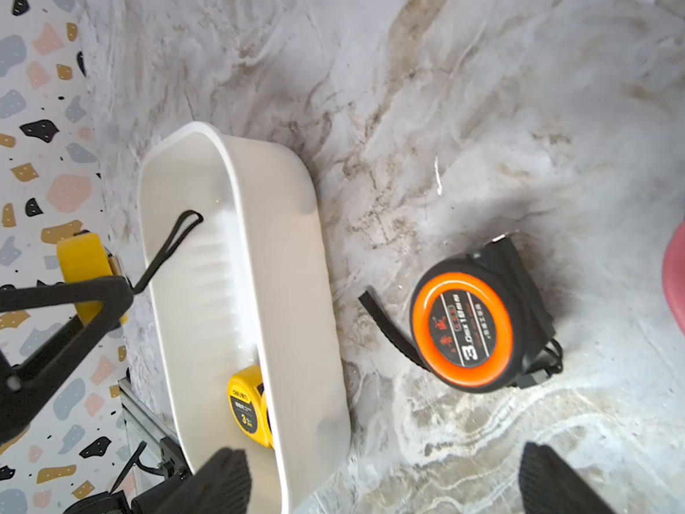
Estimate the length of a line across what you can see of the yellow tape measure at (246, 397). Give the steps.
Actual size ≈ 5.5 cm
Endpoints: (242, 370), (254, 440)
Size in the image = √((254 - 242)² + (440 - 370)²) = 71 px
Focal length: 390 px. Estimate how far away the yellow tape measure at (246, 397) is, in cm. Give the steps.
Depth = focal length × actual size / size in the image = 390 × 5.5 / 71 = 30.2 cm
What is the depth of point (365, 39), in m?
0.220
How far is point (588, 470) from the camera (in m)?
0.170
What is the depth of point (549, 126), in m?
0.161
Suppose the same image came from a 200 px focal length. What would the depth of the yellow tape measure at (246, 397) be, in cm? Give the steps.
Depth = focal length × actual size / size in the image = 200 × 5.5 / 71 = 15.5 cm
